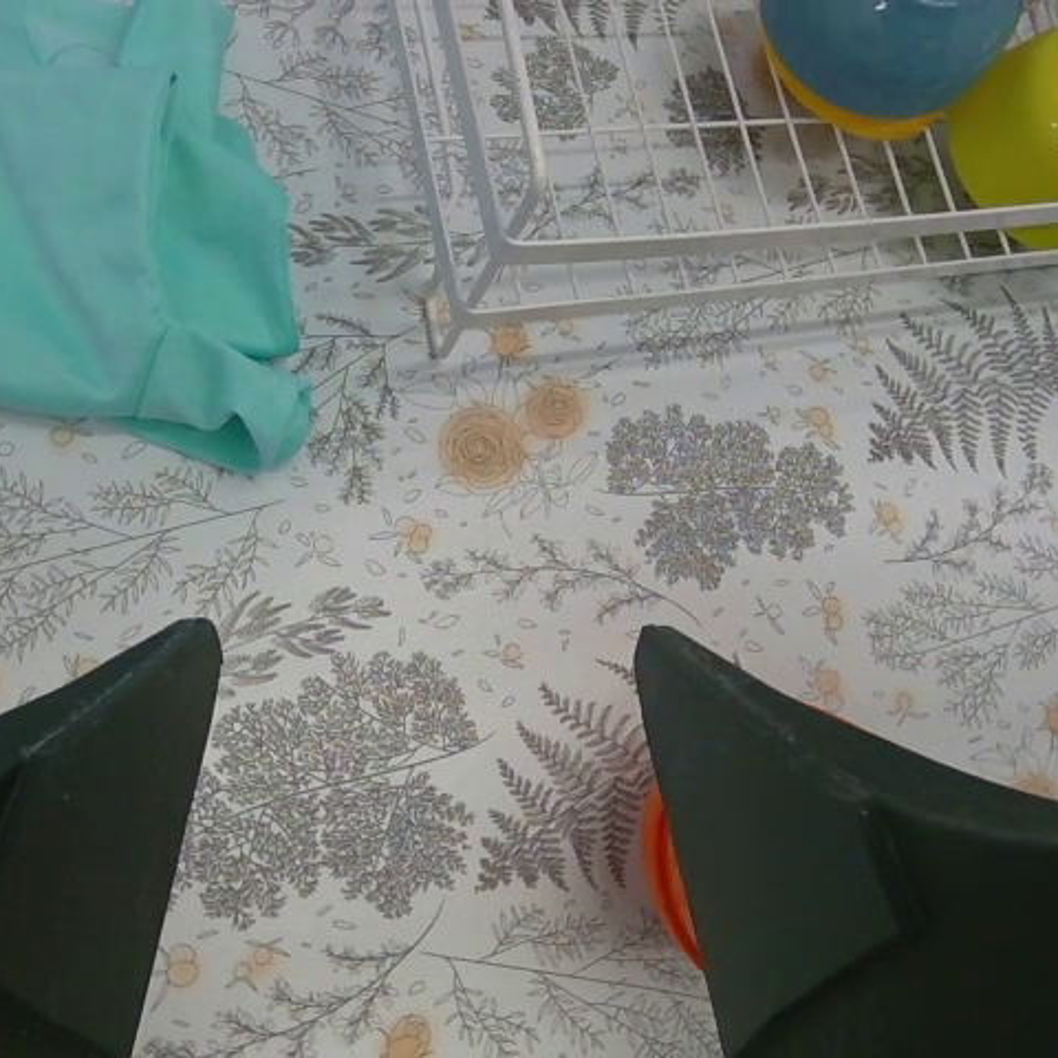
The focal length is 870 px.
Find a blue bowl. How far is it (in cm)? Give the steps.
Pixel: (878, 56)
Opposite edges: (779, 59), (995, 59)
Size in pixels = 995 − 779 = 216 px
True size ≈ 9.3 cm
Depth = focal length × true size ÷ size in pixels = 870 × 9.3 ÷ 216 = 37.5 cm
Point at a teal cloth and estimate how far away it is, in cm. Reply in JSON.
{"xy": [12, 210], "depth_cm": 34.5}
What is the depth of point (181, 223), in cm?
34.3
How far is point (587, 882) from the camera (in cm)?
36.6
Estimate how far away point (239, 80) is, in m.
0.403
